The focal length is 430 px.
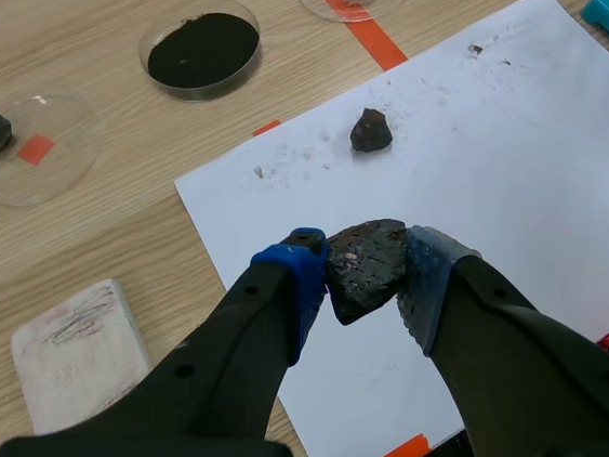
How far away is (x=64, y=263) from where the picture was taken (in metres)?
0.26

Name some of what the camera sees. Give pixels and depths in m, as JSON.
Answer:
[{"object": "white paper", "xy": [538, 175], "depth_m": 0.250}, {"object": "smaller dark mineral", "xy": [372, 130], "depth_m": 0.258}]

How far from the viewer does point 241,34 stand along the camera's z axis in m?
0.32

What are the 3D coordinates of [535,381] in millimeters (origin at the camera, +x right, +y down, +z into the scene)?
(44, 29, 77)

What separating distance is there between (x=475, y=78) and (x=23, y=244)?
0.31 meters

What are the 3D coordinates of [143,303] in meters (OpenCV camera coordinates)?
(-0.092, 0.043, 0.246)

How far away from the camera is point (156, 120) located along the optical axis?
30.0cm

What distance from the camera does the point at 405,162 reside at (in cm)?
26.4

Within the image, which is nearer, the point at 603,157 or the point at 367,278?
the point at 367,278

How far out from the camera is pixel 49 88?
32.4 centimetres

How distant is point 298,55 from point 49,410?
26.6 cm

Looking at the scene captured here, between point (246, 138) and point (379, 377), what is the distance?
0.17 metres

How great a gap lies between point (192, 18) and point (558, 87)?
0.27 meters

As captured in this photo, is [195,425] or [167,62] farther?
[167,62]

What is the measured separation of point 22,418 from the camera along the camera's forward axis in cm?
22.7

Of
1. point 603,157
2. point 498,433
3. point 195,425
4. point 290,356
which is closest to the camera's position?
point 195,425

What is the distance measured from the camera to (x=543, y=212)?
0.787ft

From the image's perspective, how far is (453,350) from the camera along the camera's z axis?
0.11m
